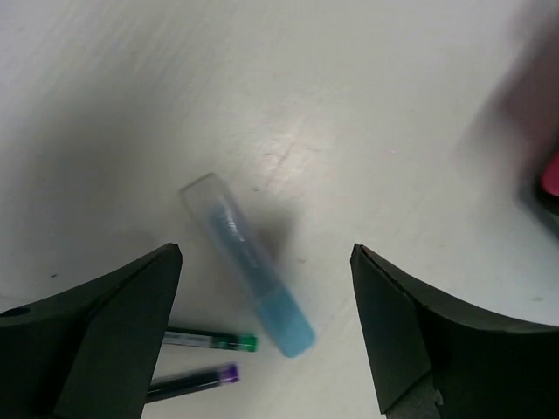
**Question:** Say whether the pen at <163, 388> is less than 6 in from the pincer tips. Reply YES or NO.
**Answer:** YES.

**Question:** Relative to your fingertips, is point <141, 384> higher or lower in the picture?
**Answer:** Lower.

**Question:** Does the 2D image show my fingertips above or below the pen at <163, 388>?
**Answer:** Above.

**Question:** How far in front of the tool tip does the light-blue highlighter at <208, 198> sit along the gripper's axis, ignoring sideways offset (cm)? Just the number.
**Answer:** 4.8

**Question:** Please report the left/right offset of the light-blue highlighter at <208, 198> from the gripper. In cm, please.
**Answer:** 3.5 left

